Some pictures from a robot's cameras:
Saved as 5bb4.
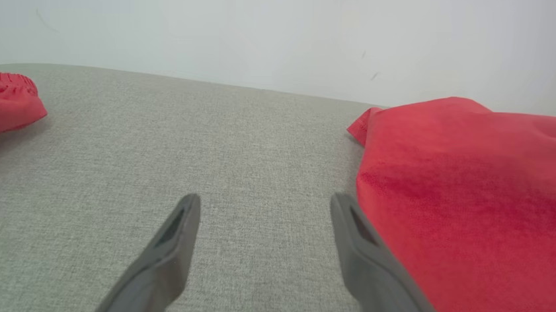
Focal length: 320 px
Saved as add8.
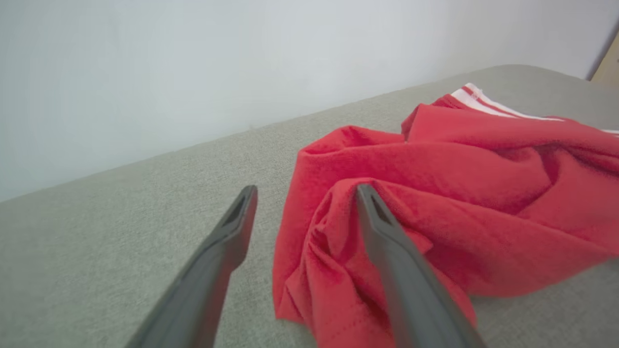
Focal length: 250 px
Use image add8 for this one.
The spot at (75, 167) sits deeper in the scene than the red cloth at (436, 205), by 0.279 m.
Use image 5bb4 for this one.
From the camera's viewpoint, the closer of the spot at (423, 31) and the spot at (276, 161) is the spot at (276, 161).
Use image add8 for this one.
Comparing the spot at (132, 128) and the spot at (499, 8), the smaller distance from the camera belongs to the spot at (132, 128).
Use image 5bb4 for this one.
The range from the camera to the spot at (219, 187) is 0.237 m.
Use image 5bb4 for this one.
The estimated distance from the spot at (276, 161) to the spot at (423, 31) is 0.475 m.
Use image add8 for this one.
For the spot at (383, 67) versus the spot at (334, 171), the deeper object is the spot at (383, 67).
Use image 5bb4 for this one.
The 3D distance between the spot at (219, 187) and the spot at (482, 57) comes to 0.621 m.
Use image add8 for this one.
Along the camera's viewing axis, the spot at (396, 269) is 0.071 m out.
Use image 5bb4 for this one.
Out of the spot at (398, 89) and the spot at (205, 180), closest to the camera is the spot at (205, 180).
